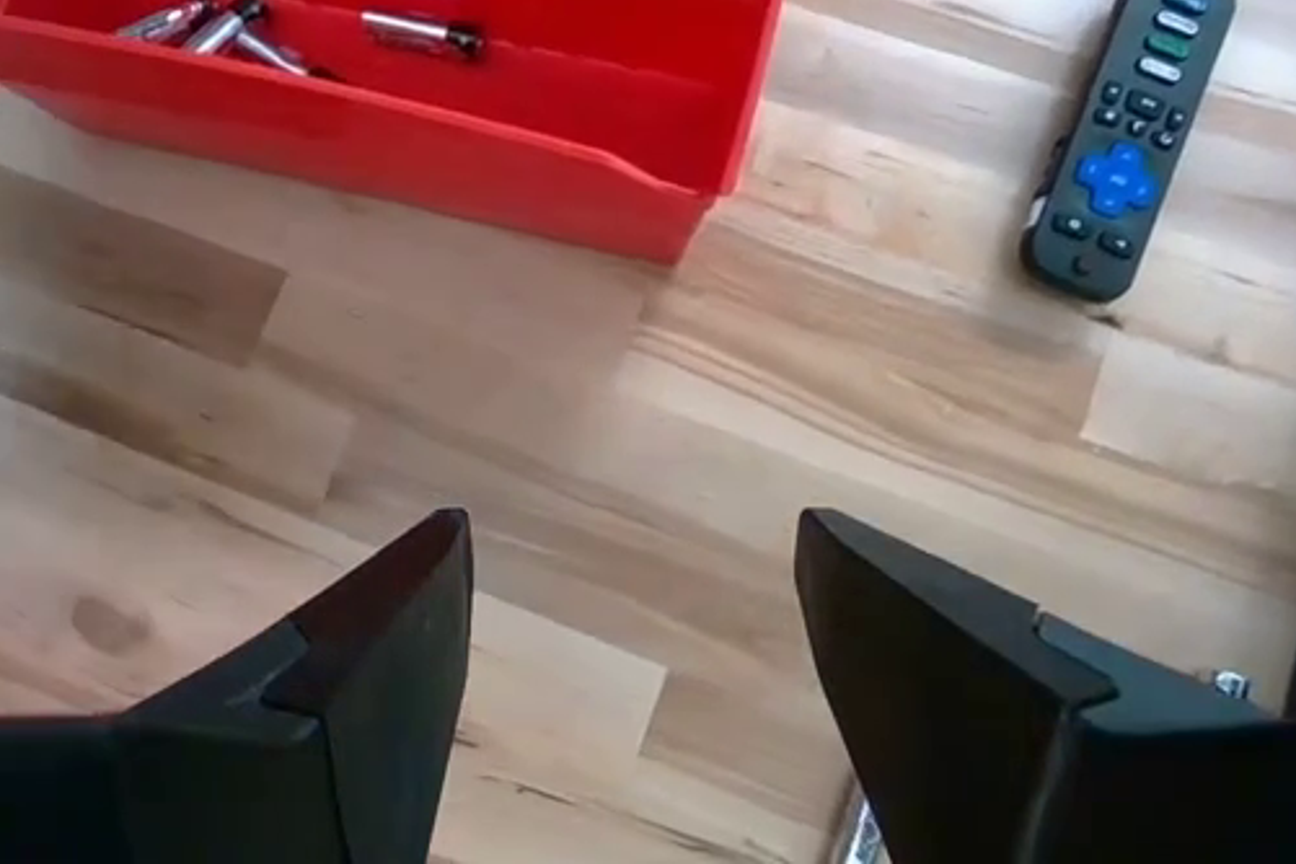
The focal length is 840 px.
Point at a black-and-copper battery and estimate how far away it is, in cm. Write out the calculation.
Location: (435, 37)
Edge pixels: (369, 28), (484, 44)
Size in pixels = √((484 - 369)² + (44 - 28)²) = 116 px
Actual size ≈ 4.9 cm
Distance from the camera = focal length × actual size / size in pixels = 840 × 4.9 / 116 = 35.5 cm
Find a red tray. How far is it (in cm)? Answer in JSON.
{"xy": [632, 14], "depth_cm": 31.2}
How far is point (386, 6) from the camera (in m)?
0.347
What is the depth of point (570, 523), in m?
0.314
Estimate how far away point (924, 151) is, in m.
0.332
